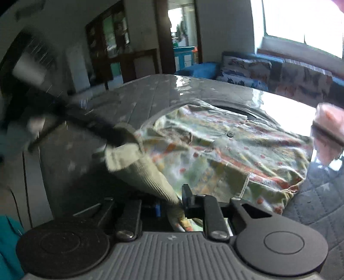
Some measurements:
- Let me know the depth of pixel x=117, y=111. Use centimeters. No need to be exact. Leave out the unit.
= 46
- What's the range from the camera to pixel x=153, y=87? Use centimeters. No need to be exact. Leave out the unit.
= 62
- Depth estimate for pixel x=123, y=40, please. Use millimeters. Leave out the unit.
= 2894
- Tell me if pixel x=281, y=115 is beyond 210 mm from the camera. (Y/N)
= Y.
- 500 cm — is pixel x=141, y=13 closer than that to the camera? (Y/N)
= Y.
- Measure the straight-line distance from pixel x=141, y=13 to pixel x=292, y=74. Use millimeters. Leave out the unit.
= 2699
